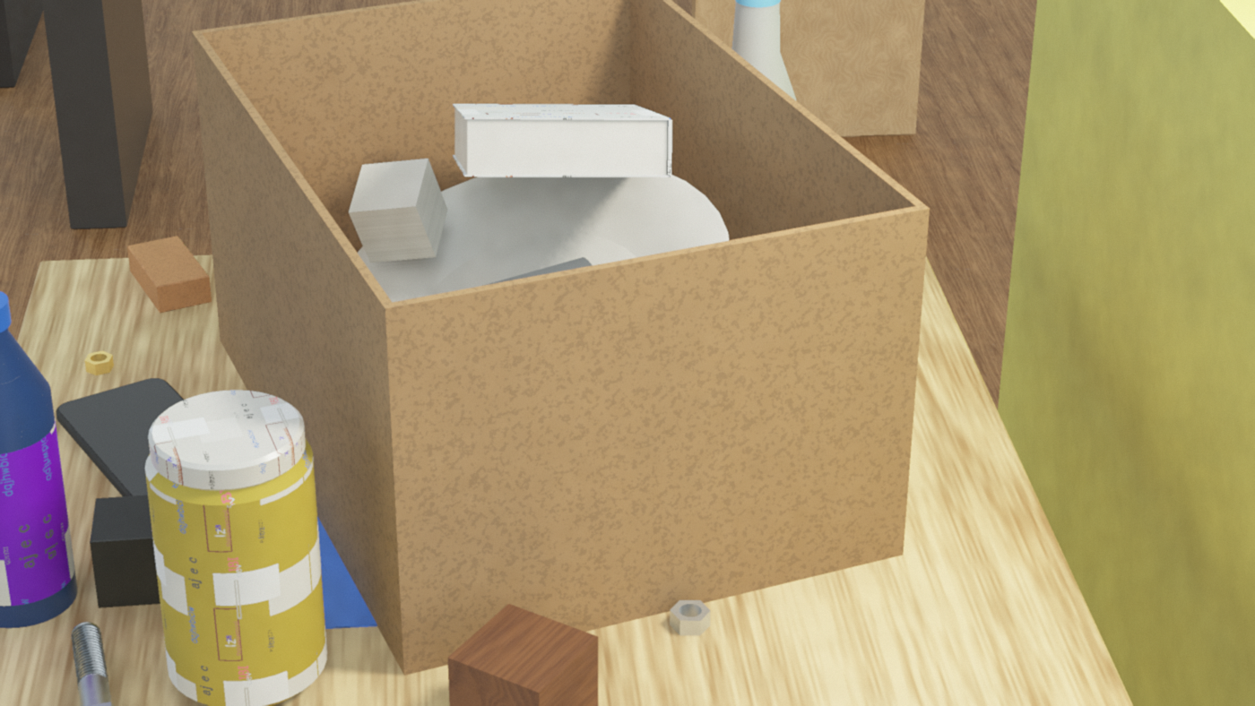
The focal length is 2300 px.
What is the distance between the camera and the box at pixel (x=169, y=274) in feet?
5.2
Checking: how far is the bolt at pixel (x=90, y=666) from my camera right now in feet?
3.9
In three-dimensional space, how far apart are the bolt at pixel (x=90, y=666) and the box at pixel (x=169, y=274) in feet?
1.5
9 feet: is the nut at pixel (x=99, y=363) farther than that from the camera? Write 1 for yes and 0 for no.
0
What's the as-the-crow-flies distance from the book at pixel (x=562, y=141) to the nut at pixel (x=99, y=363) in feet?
1.3
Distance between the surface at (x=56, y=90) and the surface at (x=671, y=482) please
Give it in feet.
7.7
